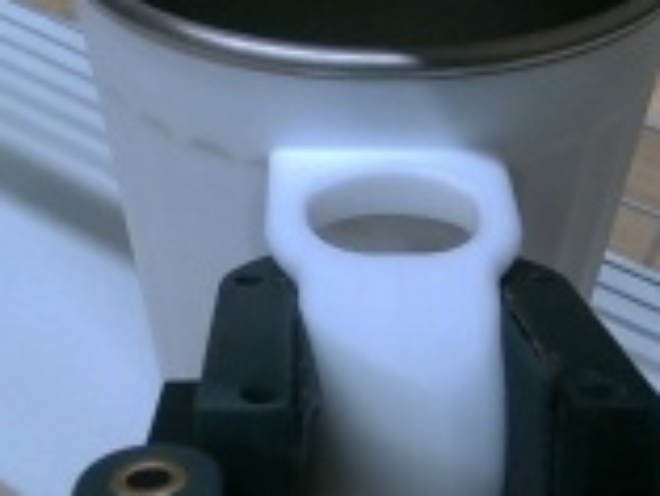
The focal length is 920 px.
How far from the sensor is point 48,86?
30.8 centimetres

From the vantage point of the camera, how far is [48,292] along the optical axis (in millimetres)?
245

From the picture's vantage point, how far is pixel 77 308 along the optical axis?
241mm

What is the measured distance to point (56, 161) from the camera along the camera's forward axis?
28.1 centimetres

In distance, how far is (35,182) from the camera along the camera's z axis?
27.5cm

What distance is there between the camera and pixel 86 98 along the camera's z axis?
30.4 centimetres

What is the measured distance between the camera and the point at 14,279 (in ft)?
0.810
